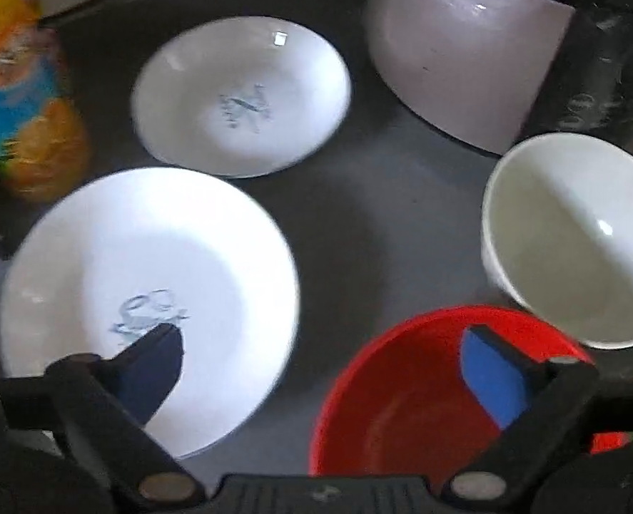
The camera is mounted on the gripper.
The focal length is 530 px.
Question: Nearer to camera: the spot at column 601, row 22, or the spot at column 563, row 407? Format: JSON
Answer: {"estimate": "spot at column 563, row 407"}

Question: Quick one: depth of the spot at column 494, row 480? [centimeters] Format: JSON
Answer: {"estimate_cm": 6}

Question: Need the closer of the spot at column 302, row 177 and the spot at column 319, row 444 to the camera. Format: JSON
Answer: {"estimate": "spot at column 319, row 444"}

Question: If I drew a straight line from the spot at column 319, row 444 to the spot at column 601, row 22, how long would it be? [centimeters] Format: JSON
Answer: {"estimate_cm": 26}

Question: How far does the spot at column 164, row 309 sit from the spot at column 494, row 480? [centimeters] Format: JSON
Answer: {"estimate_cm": 31}

Question: how far away is the spot at column 324, row 271 from the camera in this shot
[centimeters] Format: JSON
Answer: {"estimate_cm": 37}

Question: How far does the spot at column 164, row 309 lie from the point of view of this shot? [centimeters] Format: JSON
Answer: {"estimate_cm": 35}

